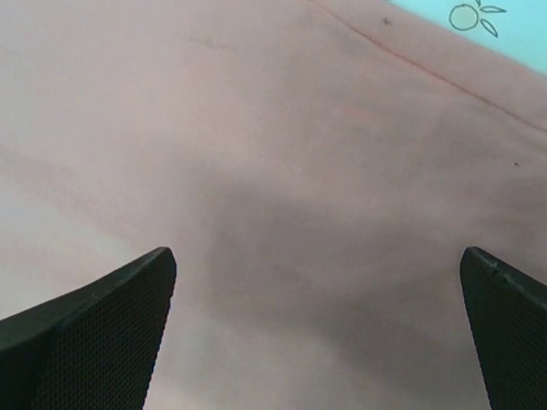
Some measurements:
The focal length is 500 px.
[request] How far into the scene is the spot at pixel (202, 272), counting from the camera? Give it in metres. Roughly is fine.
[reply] 0.19 m
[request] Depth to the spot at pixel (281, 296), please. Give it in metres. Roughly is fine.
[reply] 0.18 m
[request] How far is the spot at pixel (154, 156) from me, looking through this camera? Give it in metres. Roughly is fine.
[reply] 0.19 m
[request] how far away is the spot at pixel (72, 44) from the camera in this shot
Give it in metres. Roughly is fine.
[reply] 0.20 m
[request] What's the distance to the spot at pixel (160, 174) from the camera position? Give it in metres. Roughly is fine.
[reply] 0.19 m
